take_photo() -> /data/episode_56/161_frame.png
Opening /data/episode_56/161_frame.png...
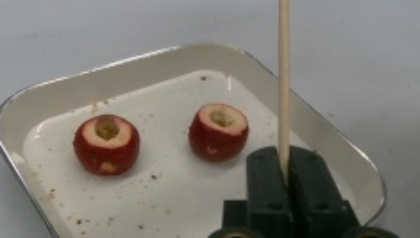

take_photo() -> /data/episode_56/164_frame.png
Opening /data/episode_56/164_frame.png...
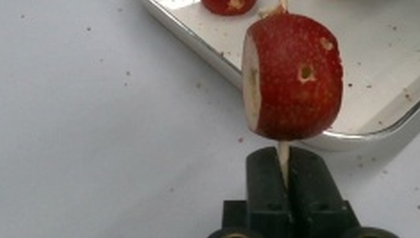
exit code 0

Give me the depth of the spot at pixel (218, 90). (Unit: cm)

16.8 cm.

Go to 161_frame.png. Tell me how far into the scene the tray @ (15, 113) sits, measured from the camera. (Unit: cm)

18.9 cm.

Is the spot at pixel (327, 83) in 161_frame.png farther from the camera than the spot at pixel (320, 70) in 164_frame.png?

Yes.

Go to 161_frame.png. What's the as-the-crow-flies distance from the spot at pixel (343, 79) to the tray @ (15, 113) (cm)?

21.7 cm.

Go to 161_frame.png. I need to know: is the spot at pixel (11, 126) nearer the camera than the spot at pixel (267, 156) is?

No.

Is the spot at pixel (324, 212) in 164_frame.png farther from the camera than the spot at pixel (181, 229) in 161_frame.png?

No.

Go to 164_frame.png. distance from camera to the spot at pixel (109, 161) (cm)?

14.6 cm.

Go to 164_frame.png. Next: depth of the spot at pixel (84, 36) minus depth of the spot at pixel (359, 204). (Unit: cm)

5.2 cm.

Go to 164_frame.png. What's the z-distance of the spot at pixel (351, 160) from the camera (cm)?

14.7 cm.

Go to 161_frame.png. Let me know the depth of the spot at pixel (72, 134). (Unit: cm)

20.1 cm.

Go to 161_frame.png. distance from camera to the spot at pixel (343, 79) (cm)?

28.8 cm.

